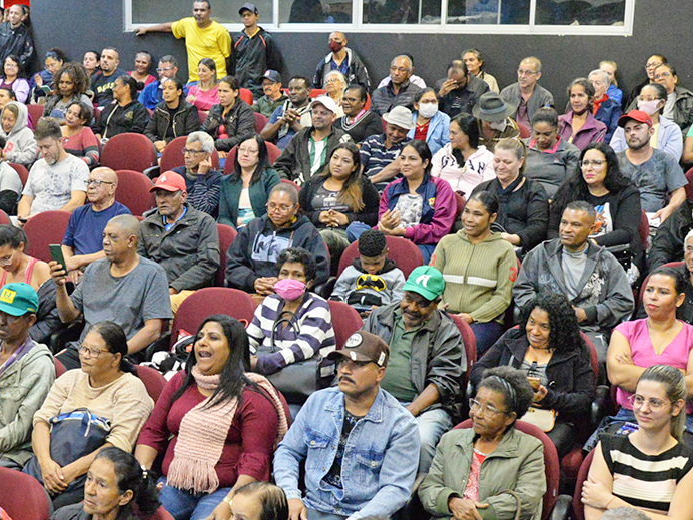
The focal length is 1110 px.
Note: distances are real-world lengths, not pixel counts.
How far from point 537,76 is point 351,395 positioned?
563cm

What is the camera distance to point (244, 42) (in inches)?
416

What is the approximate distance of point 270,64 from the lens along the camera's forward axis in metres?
10.9

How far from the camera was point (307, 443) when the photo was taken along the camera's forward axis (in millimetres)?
3848

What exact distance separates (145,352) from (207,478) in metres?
1.27

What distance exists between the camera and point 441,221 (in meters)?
6.11

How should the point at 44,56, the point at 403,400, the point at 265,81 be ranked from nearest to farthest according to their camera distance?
the point at 403,400 < the point at 265,81 < the point at 44,56

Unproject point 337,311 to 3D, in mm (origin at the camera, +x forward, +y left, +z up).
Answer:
(4858, 43, -224)

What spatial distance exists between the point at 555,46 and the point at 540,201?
169 inches

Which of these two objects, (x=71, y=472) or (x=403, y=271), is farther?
(x=403, y=271)

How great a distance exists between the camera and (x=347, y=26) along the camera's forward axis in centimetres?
1066

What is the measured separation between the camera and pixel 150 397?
13.7 ft

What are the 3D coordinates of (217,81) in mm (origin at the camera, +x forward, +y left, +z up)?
(10239, 1192, 1631)

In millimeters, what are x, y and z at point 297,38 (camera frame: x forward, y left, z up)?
(10831, 488, 2111)

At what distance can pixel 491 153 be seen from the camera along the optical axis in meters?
6.91

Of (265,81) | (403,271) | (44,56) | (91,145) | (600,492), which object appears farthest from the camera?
(44,56)

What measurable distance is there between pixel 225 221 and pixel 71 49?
20.0 ft

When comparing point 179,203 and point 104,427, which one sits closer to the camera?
point 104,427

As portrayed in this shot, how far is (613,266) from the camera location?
16.8 feet

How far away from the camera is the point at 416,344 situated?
451 cm

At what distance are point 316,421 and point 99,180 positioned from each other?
252 cm

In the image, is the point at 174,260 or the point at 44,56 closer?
the point at 174,260

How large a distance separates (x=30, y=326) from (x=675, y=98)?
5.75 metres
